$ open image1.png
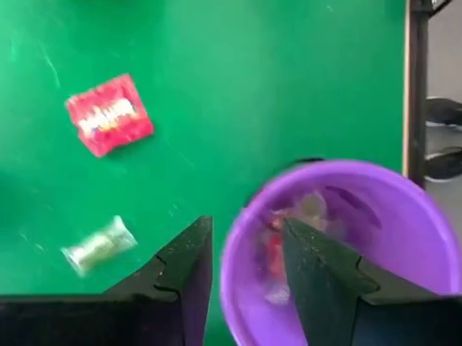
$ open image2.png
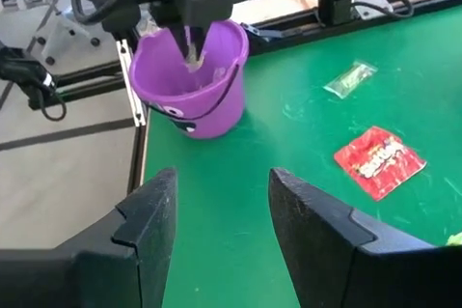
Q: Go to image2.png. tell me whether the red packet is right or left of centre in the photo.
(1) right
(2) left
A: 1
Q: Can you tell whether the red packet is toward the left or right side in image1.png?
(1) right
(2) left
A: 2
